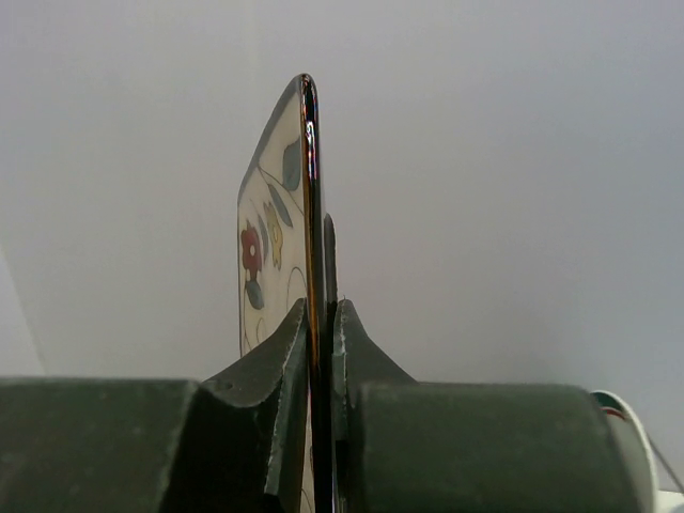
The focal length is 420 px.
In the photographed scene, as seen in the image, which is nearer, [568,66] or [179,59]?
[568,66]

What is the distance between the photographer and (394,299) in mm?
578

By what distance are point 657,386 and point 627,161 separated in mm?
332

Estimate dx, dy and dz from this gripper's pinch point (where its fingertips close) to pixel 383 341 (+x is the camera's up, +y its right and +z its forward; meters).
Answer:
(-0.097, 0.065, 0.456)

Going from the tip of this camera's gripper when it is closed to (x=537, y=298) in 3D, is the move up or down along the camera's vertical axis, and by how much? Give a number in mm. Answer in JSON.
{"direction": "down", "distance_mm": 31}

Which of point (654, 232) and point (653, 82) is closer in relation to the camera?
point (653, 82)

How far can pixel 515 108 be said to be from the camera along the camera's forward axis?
47.2 cm

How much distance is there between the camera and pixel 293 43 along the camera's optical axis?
47.0cm

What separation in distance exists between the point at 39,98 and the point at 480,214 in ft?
1.864

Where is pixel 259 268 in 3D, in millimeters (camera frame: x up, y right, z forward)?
(-3, -42, 209)

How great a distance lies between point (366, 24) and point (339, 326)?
0.443 metres

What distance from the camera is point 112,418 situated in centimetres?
3.2

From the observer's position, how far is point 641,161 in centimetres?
47.8

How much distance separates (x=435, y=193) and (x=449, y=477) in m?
0.510

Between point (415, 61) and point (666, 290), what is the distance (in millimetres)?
429

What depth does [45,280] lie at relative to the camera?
2.017 feet

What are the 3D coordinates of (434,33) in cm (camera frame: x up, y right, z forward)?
(25.0, 10.0, 45.3)

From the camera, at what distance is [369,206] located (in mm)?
532

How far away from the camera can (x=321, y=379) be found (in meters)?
0.112

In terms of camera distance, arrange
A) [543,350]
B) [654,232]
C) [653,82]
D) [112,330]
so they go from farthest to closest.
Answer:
[112,330]
[543,350]
[654,232]
[653,82]

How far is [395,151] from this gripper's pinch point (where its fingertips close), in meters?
0.391

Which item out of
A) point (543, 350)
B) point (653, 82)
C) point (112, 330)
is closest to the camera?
point (653, 82)

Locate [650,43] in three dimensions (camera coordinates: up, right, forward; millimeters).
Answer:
(230, 322, 434)

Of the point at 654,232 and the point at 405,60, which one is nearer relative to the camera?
the point at 405,60

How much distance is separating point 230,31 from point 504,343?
0.531 metres

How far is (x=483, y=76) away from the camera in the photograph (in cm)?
46.3

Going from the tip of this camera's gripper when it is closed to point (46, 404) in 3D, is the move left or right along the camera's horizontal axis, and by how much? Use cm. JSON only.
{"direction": "left", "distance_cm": 1.7}
